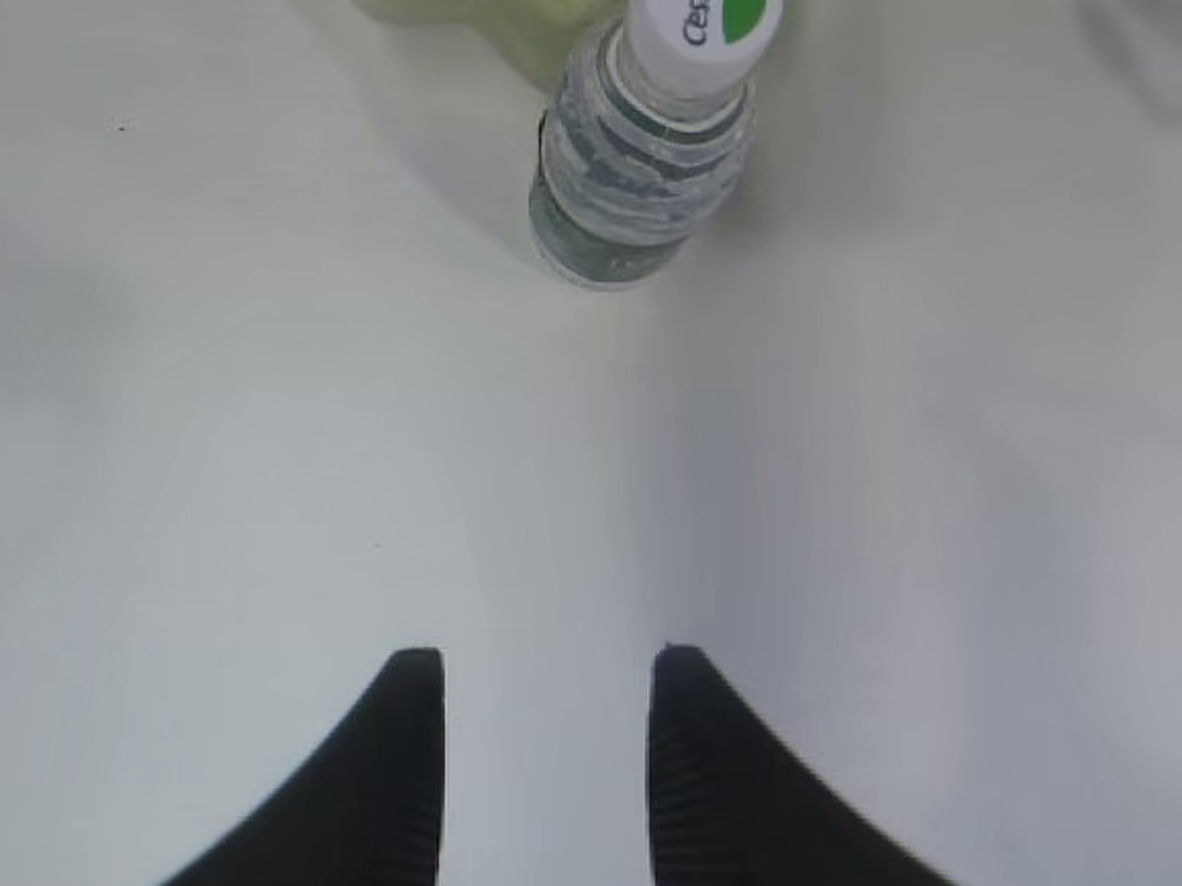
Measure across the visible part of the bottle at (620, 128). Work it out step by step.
Real size ≈ 5.9 cm
Endpoints: (548, 111), (746, 158)
Apparent size = √((746 − 548)² + (158 − 111)²) = 204 px
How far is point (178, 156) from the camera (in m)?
0.39
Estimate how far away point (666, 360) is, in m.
0.39
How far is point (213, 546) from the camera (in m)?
0.38
